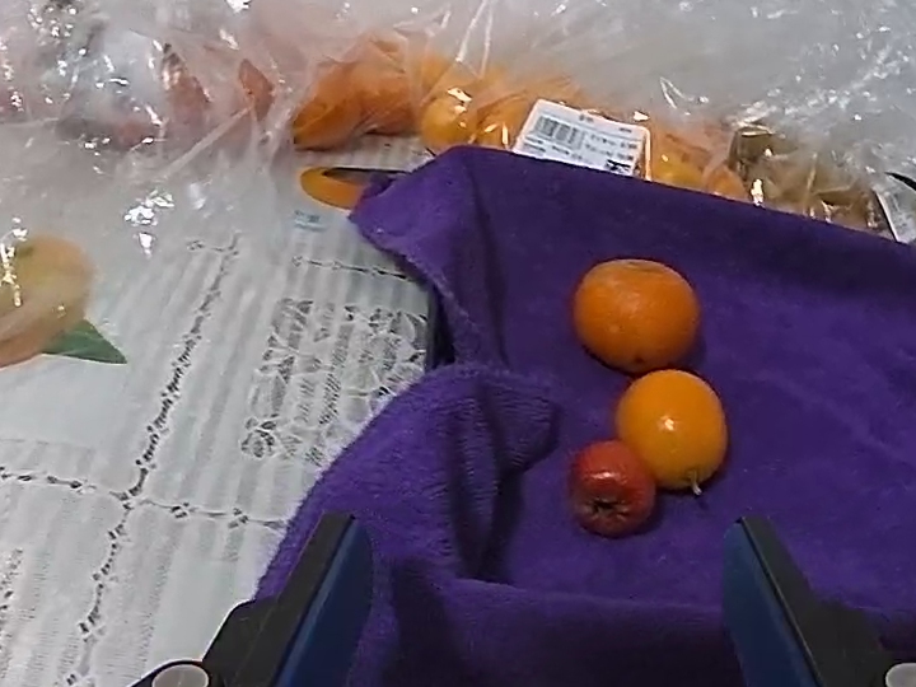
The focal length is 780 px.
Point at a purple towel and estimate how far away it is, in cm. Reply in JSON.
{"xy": [814, 467], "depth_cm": 24.2}
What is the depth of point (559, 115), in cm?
37.0
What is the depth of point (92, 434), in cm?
18.4
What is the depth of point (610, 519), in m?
0.194
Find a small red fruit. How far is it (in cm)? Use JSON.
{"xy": [613, 486], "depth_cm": 19.2}
